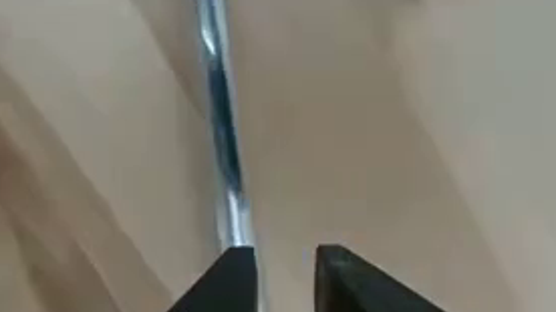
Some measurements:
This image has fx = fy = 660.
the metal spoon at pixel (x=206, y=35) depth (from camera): 152 mm
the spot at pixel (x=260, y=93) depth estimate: 154 mm
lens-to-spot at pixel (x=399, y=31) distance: 150 mm
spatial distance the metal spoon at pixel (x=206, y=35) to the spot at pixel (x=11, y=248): 75 mm
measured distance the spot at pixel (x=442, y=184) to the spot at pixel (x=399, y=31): 37 mm
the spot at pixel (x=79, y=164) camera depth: 160 mm
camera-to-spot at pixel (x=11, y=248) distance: 166 mm
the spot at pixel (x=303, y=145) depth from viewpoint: 156 mm
